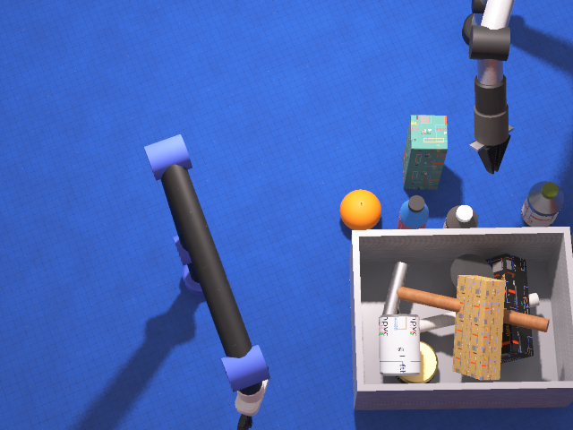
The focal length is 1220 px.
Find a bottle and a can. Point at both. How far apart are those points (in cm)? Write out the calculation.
Bottle: pixel (413, 214), depth ≈ 228.5 cm
Can: pixel (399, 344), depth ≈ 218.5 cm
Difference across the image ≈ 23.6 cm
Depth difference = 228.5 - 218.5 = 10.0 cm
Straight-line distance = sqrt(difference across the image^2 + depth difference^2) = sqrt(23.6^2 + 10.0^2) = 25.6 cm
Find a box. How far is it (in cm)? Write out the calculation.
Pixel: (479, 327)
Edge pixels: (475, 378), (481, 277)
Span in the image = sqrt((481 - 475)^2 + (378 - 277)^2) = 101 px
True span ≈ 18.1 cm
Distance from the camera = focal length * true span / span in the image = 1220 * 18.1 / 101 = 218.6 cm
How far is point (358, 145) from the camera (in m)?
2.486
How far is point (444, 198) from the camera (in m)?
2.442
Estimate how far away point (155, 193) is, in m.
2.457
